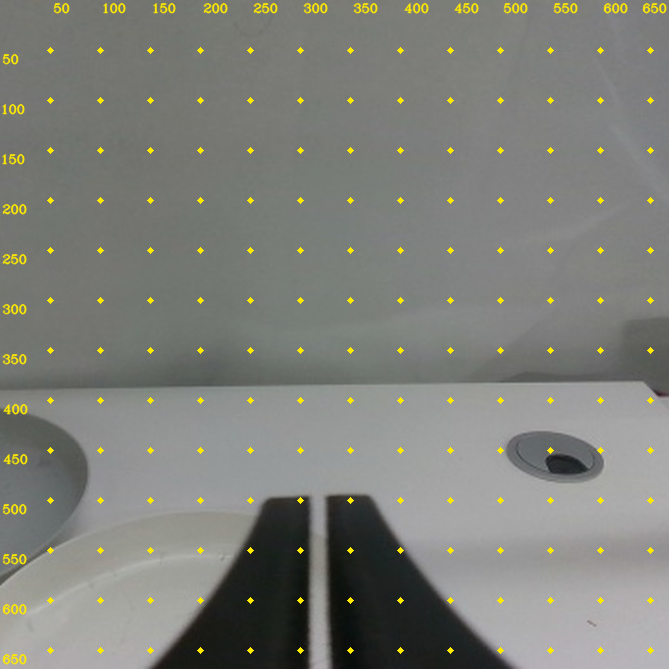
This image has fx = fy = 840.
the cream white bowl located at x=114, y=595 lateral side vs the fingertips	Left
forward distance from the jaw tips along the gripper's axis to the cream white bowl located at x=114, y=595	0.22 m
